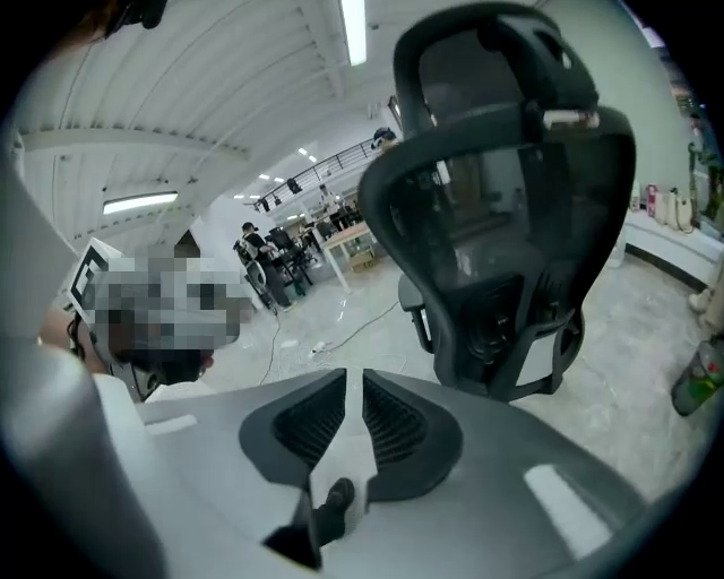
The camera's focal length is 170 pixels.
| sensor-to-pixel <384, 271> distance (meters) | 2.6 |
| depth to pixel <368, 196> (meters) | 0.2 |
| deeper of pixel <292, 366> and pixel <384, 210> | pixel <292, 366> |
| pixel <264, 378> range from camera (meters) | 1.5 |
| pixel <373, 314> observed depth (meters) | 1.7 |
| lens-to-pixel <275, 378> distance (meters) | 1.4 |
